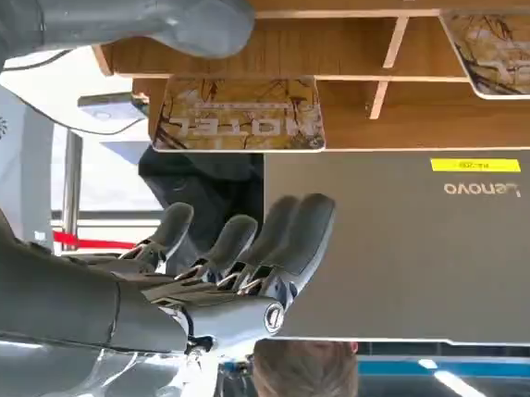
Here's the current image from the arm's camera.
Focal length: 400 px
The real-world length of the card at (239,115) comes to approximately 5.5 cm.
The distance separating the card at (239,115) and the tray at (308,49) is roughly 4.1 cm.
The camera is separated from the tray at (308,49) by 15.1 cm.
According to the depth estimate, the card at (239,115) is 13.6 cm from the camera.
